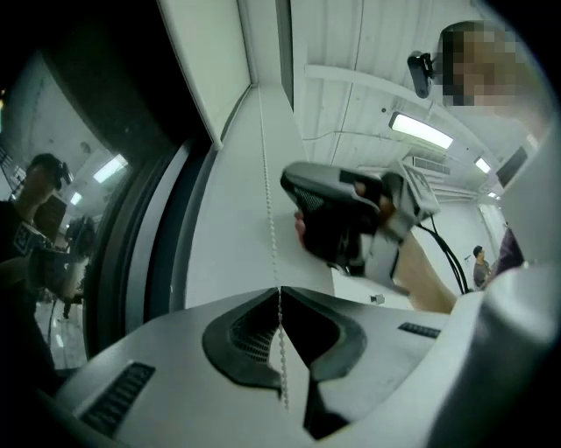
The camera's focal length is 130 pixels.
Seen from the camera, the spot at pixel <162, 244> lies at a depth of 17.4 cm.
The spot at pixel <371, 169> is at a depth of 191.6 cm.
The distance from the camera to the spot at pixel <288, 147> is 31.2 cm.
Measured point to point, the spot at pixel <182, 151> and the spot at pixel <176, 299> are 28.6 cm apart.
